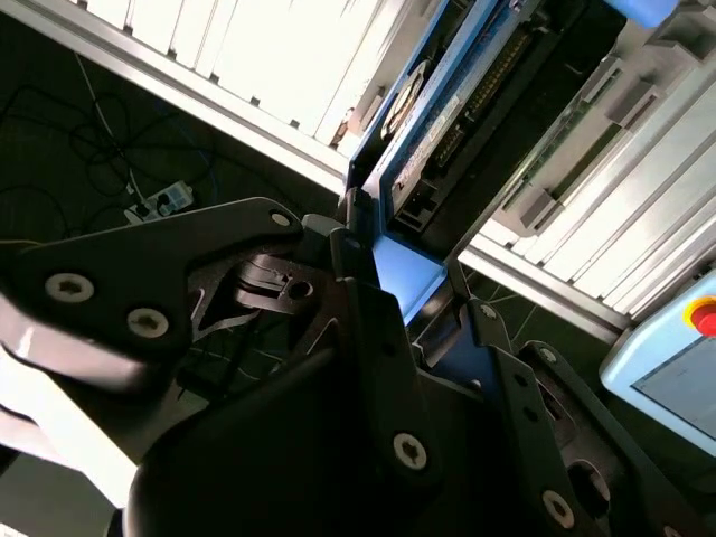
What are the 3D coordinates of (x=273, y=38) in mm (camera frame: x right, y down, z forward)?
(-69, -190, 367)

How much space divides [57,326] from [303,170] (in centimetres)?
37.5

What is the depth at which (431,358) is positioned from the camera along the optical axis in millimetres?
125

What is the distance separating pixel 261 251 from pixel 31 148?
5.182ft

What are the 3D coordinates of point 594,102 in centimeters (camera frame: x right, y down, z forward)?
(18.7, -12.9, 34.4)

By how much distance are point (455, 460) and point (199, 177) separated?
54.09 inches

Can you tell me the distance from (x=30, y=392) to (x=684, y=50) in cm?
40.3

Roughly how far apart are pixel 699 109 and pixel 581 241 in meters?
0.143

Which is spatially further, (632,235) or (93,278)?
(632,235)

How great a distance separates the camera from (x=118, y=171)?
4.369 feet

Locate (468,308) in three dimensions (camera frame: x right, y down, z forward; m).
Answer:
(0.031, 0.012, 0.124)

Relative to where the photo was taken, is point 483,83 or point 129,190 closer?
point 483,83

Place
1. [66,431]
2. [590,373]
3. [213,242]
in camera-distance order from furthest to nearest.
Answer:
[590,373] → [213,242] → [66,431]

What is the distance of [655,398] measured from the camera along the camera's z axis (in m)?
0.481

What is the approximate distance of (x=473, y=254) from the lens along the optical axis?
1.484 feet

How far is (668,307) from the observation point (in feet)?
1.403

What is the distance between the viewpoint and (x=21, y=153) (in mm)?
1323

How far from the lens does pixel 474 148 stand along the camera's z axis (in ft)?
0.408

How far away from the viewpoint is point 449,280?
135mm

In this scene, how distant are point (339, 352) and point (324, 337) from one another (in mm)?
10

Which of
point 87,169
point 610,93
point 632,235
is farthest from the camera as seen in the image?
point 87,169

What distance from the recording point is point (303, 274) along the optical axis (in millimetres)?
109

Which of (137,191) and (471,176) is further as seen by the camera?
(137,191)
